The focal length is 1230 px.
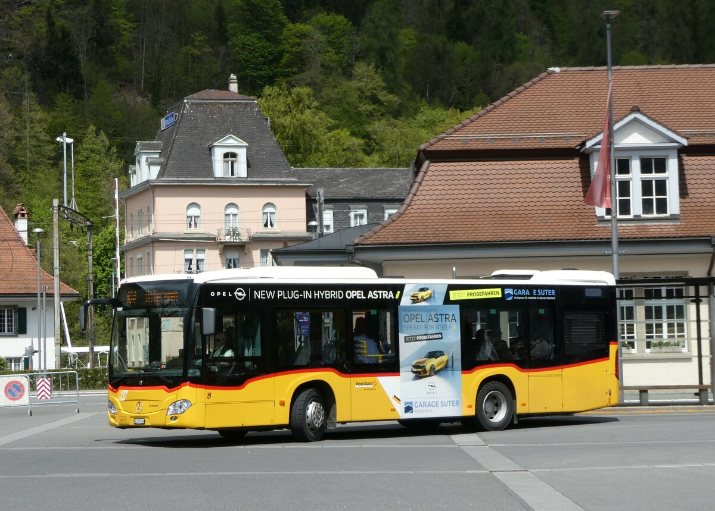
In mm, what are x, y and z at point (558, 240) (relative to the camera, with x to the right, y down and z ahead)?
(4885, -362, 29875)

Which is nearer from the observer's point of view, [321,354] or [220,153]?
[321,354]

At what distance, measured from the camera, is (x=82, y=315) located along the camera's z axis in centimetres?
1805

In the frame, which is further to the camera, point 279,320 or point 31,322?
point 31,322

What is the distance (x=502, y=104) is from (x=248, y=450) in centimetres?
1887

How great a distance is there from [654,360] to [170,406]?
10.9 meters

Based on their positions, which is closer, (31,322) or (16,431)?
(16,431)

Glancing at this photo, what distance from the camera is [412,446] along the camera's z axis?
17.8 m

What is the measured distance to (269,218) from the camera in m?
76.8

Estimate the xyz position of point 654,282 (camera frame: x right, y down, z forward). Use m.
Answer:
(5.77, 0.53, 23.88)

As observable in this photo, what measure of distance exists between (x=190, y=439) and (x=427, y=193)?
1256 cm

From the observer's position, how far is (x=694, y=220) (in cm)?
3055

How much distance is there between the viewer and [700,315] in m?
26.0

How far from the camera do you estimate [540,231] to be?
3019 cm

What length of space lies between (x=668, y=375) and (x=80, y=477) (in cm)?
1395

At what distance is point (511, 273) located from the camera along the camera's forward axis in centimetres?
2109

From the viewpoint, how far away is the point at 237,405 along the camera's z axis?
59.6 feet

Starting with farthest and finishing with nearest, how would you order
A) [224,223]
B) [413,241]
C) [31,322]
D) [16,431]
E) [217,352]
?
[224,223]
[31,322]
[413,241]
[16,431]
[217,352]

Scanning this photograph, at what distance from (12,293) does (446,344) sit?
4552cm

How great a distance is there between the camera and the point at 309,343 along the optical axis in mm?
18906

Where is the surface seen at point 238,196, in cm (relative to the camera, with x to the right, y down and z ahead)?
(-736, -365, 7619)

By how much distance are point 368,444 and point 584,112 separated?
57.7ft

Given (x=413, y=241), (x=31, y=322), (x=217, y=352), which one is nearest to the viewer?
(x=217, y=352)
